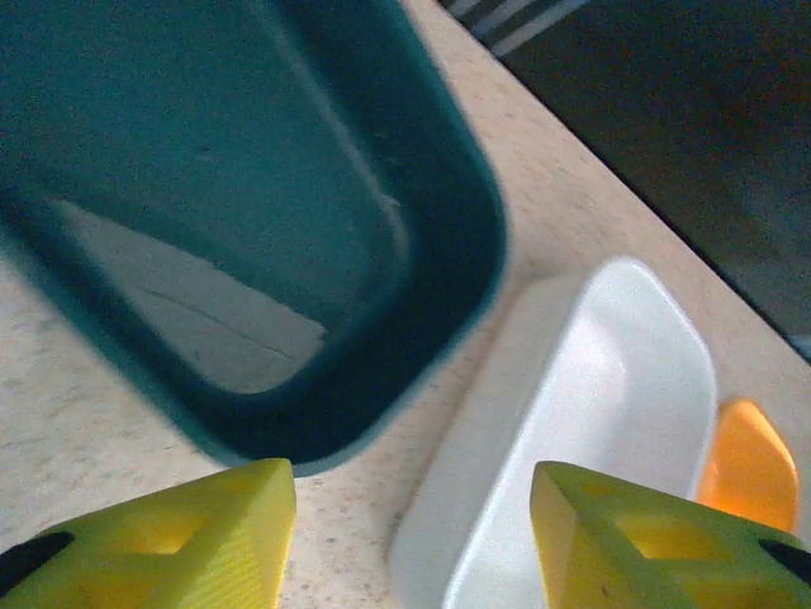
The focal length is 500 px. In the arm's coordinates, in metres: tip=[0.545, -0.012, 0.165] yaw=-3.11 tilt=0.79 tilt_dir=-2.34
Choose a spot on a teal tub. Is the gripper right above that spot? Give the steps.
Teal tub: pixel (254, 216)
Spot straight below the gripper: (216, 395)
Offset right in the picture ~ 0.016 m
Offset up in the picture ~ 0.081 m
Picture right, in the arm's axes = (cos(yaw), sin(yaw)) = (cos(-3.11), sin(-3.11)) = (-1.000, -0.032)
Picture up, in the arm's axes = (-sin(yaw), cos(yaw)) = (0.032, -1.000)
Move = offset right * picture right + offset up * picture up = 0.016 * (-1.000, -0.032) + 0.081 * (0.032, -1.000) = (-0.013, -0.082) m
Goal = tip + move = (0.545, -0.012) + (-0.013, -0.082) = (0.532, -0.094) m
Distance to move = sqrt((-0.013)**2 + (-0.082)**2) = 0.083 m
Lined up (within 0.02 m)? 0.083 >= 0.02, so no
